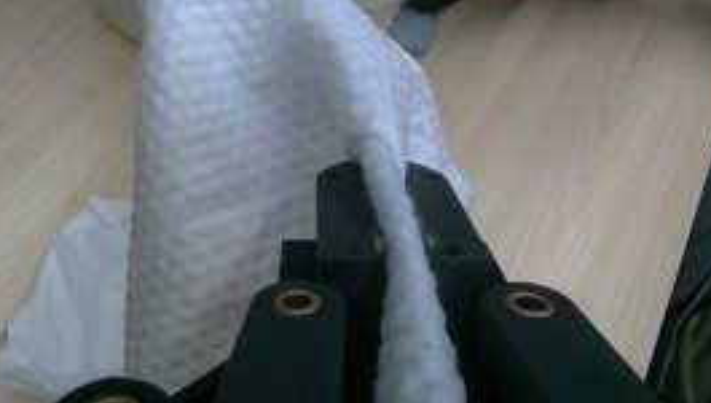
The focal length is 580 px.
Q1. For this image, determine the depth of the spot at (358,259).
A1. 3.1 inches

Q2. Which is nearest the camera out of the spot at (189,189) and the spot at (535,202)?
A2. the spot at (189,189)

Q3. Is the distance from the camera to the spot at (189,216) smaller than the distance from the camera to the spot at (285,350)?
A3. no

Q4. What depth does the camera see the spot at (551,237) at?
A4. 13.0 inches

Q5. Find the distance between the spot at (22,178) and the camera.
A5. 10.9 inches

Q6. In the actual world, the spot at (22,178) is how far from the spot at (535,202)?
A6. 10.7 inches

